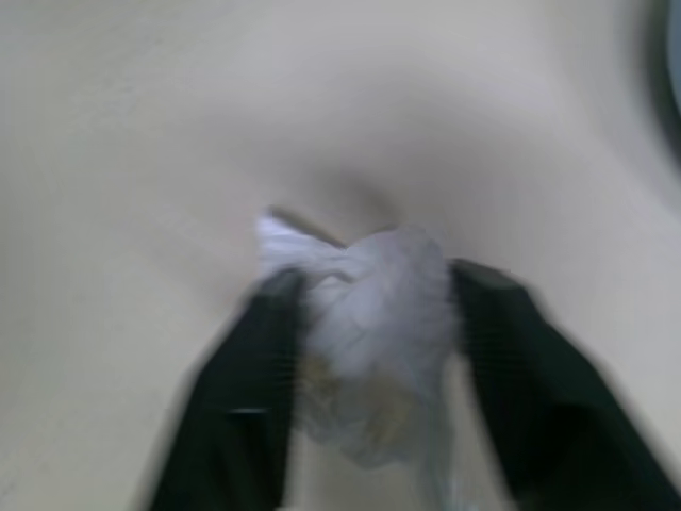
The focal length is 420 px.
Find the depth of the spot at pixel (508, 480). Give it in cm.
7.4
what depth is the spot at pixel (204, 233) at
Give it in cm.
12.5
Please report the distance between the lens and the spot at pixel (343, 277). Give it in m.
0.105
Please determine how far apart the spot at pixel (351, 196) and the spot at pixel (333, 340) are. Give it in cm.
5.0
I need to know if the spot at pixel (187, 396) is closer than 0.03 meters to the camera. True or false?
False
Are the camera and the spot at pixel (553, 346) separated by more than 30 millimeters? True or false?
True
